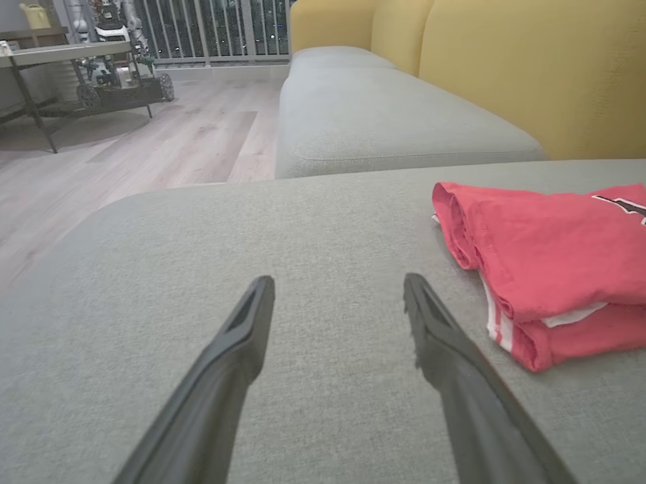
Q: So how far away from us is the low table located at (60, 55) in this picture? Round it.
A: Roughly 1.59 meters from the viewpoint.
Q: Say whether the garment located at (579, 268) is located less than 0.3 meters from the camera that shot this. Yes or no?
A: Yes.
